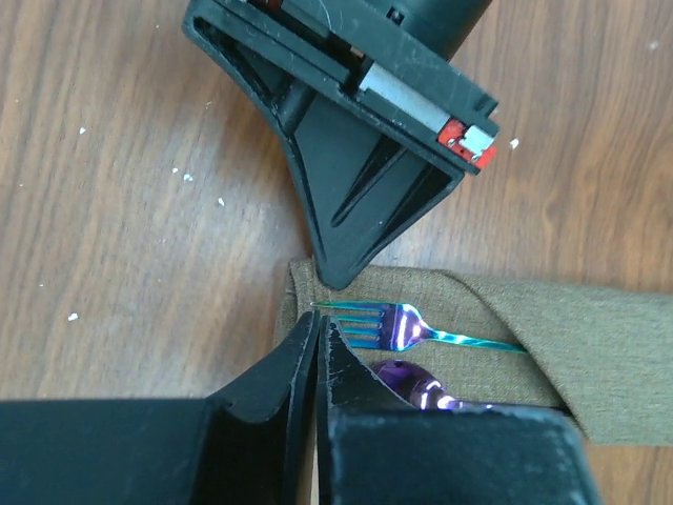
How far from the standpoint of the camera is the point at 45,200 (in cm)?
18.6

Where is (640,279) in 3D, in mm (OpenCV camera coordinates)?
(181, 14, 247)

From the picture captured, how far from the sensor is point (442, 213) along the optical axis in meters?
0.224

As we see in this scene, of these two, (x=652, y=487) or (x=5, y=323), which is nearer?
(x=5, y=323)

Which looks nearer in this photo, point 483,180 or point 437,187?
point 437,187

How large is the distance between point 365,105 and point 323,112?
0.97 inches

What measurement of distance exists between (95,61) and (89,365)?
143 millimetres

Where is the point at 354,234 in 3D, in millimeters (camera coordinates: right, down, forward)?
(5, -9, 172)

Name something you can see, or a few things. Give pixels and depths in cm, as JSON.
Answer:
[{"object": "glossy blue-green fork", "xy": [391, 324], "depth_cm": 19.4}, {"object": "purple spoon", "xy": [416, 386], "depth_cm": 19.0}]

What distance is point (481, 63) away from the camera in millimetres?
232

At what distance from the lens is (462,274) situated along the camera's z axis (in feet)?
0.664

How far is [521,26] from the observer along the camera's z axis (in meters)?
0.239

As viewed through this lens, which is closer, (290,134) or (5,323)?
(290,134)

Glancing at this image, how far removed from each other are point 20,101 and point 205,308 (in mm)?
127

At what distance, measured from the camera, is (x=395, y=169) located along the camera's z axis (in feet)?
0.503

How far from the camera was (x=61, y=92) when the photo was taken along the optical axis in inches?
7.47

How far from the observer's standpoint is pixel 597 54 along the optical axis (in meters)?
0.248

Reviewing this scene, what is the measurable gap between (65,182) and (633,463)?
1.127ft
